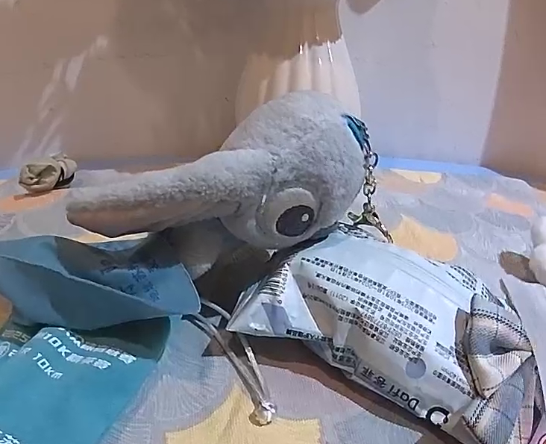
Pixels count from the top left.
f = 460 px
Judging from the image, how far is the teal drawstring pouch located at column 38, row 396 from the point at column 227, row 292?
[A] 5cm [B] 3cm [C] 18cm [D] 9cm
[D] 9cm
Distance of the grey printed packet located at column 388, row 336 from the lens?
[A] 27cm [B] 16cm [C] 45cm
[B] 16cm
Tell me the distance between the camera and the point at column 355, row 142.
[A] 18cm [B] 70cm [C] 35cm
[A] 18cm
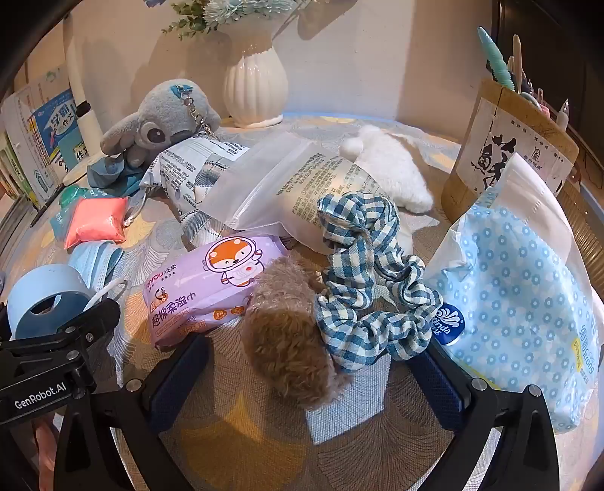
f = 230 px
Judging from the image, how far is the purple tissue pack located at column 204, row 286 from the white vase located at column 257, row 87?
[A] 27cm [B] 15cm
[A] 27cm
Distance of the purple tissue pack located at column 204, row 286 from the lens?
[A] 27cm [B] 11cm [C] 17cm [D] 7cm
[B] 11cm
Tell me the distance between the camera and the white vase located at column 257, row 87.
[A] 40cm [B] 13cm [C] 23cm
[C] 23cm
